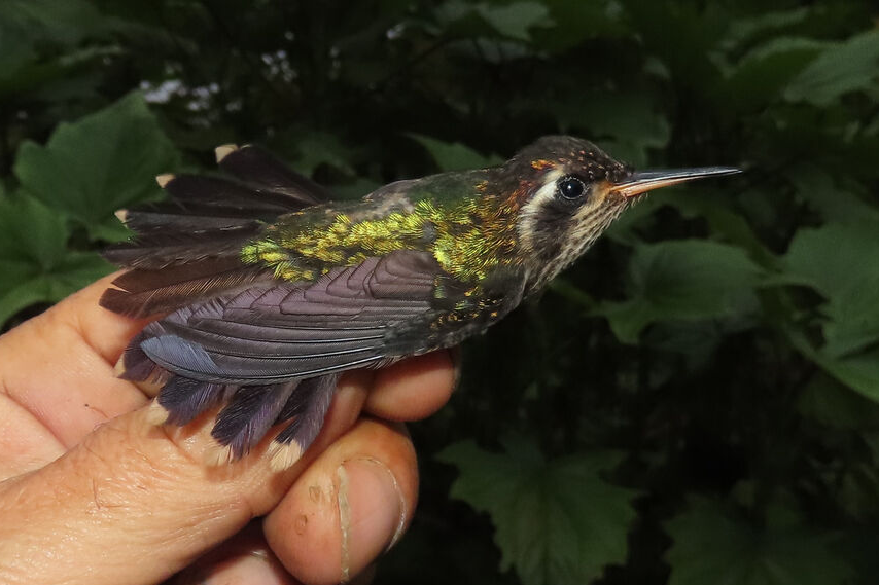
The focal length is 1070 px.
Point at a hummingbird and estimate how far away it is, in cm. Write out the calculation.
Position in the image: (342, 278)
Endpoints: (126, 346), (732, 168)
Size in the image = √((732 − 126)² + (346 − 168)²) = 632 px
Real size ≈ 7.7 cm
Distance = focal length × real size ÷ size in the image = 1070 × 7.7 ÷ 632 = 13.0 cm
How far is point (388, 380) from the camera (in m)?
0.145
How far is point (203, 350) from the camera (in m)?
0.124
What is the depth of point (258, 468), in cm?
13.3
